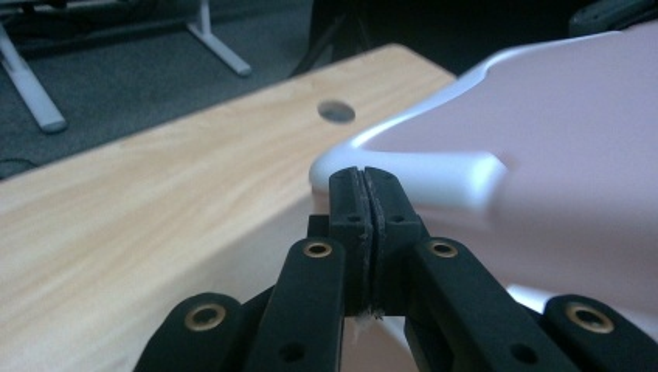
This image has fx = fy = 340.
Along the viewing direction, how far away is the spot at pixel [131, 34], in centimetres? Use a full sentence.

The camera is separated from the spot at pixel [131, 34] by 163.0 centimetres.

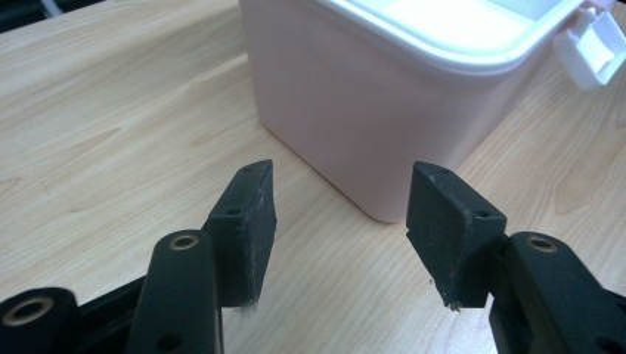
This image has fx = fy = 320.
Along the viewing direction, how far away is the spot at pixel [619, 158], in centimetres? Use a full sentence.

The camera is separated from the spot at pixel [619, 158] by 25.8 centimetres.

